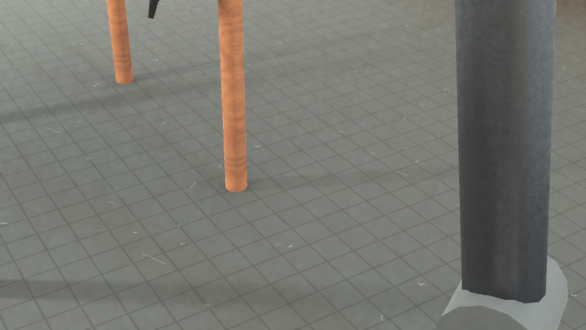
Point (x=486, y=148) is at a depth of 51 cm.
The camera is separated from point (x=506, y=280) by 55 cm.
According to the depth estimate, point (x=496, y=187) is 52 cm from the camera.
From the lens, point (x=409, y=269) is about 88 cm away.
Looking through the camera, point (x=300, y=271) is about 88 cm away.
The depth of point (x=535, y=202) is 53 cm.
